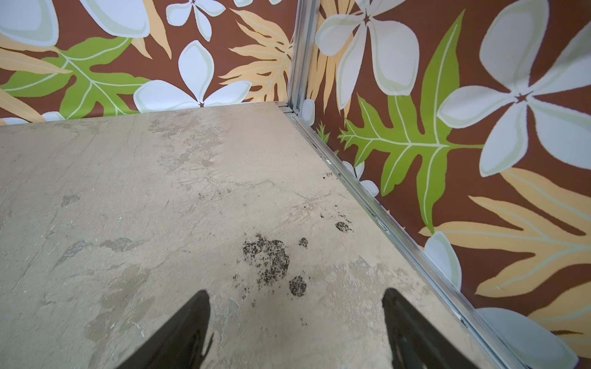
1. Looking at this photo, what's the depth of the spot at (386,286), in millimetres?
The spot at (386,286) sits about 228 millimetres away.
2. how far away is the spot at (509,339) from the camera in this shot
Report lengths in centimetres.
24.2 centimetres.
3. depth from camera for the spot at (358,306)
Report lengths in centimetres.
Somewhere near 21.1 centimetres.
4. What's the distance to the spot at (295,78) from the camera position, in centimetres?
Estimated at 49.2 centimetres.
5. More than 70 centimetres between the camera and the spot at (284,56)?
no
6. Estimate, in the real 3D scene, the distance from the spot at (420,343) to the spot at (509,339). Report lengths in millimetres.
Around 305 millimetres, point to point.
